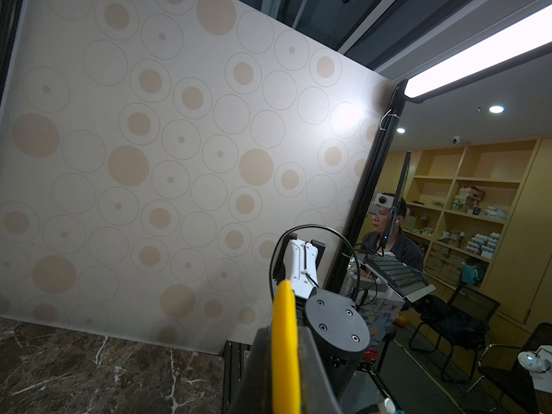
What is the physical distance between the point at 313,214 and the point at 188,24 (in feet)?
2.013

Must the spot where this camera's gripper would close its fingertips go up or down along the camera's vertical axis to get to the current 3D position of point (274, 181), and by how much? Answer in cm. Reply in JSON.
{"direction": "up", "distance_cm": 12.4}

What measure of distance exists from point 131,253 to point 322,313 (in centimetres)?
67.2

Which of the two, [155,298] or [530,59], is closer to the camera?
[530,59]

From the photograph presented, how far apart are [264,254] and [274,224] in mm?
98

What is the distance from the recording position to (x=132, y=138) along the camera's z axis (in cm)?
64.7

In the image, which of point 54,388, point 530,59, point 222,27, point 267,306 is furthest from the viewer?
point 267,306

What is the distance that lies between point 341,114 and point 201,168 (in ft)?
1.511

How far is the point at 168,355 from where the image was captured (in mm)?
647

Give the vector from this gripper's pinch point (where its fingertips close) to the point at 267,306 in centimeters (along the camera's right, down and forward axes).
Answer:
(-3.2, 26.4, 68.8)

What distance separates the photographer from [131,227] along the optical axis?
0.680 metres

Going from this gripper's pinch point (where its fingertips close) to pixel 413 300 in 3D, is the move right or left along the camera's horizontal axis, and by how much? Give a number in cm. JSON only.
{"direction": "right", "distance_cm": 38.6}

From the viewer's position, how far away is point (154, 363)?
2.002 feet

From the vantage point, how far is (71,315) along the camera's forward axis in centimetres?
69.0

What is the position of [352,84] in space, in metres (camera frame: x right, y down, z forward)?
(0.240, -0.359, 0.719)

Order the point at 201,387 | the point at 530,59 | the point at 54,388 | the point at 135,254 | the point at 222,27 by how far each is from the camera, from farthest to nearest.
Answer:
the point at 135,254 > the point at 222,27 > the point at 201,387 > the point at 54,388 > the point at 530,59

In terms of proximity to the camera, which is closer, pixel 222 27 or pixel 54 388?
pixel 54 388

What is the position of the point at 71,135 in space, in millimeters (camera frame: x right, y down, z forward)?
(-538, -177, 624)

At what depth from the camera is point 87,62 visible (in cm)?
60.7

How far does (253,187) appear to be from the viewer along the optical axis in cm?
71.7

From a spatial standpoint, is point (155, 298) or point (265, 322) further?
point (265, 322)

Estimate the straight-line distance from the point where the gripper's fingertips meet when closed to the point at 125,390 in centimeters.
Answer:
64.0

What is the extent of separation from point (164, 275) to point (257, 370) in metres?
0.742

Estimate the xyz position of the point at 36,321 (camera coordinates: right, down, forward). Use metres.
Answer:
(-0.680, 0.305, 0.675)

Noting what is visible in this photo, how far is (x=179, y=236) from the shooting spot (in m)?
0.704

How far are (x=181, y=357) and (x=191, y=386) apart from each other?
0.299ft

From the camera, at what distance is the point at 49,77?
1.967 feet
